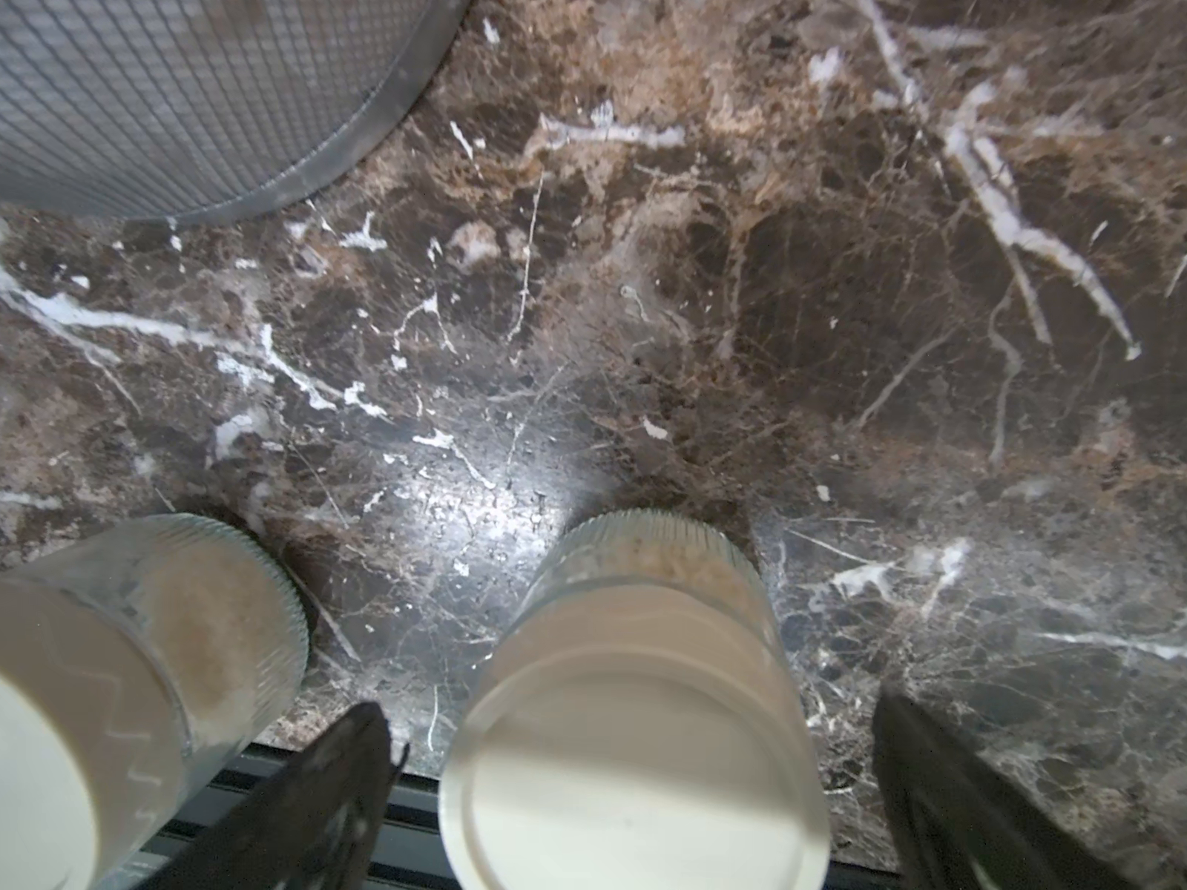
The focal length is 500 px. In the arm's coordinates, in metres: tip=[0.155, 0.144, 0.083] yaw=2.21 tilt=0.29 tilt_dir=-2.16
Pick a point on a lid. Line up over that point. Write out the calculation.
Lid: at (622, 783)
Spot straight below the gripper: (635, 726)
Error right in the picture: about -0.003 m
Error up in the picture: about -0.010 m
Picture right, in the arm's axes = (cos(yaw), sin(yaw)) = (cos(2.21), sin(2.21)) = (-0.597, 0.803)
Picture up, in the arm's axes = (-sin(yaw), cos(yaw)) = (-0.803, -0.597)
Move = error right * picture right + error up * picture up = -0.003 * (-0.597, 0.803) + (-0.010) * (-0.803, -0.597) = (0.010, 0.004) m
Goal = tip + move = (0.155, 0.144) + (0.010, 0.004) = (0.165, 0.148) m
Distance to move = sqrt(0.010^2 + 0.004^2) = 0.011 m
Lined up already (within 0.02 m)? 0.011 < 0.02, so yes
